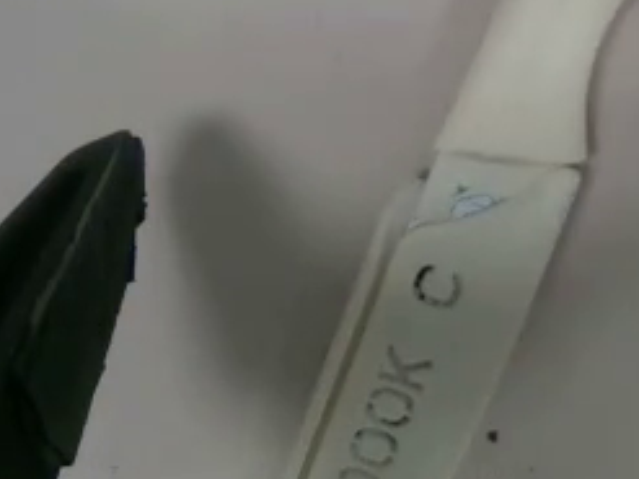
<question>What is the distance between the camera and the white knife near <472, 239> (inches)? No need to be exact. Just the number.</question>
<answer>5</answer>
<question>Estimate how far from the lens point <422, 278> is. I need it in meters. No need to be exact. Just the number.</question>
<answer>0.14</answer>
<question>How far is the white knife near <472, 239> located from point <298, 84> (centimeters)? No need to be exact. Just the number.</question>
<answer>4</answer>
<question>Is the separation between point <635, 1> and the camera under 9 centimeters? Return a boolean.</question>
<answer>false</answer>
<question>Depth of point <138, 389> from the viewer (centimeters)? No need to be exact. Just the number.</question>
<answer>15</answer>
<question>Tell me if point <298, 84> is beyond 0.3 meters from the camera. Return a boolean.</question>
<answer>false</answer>
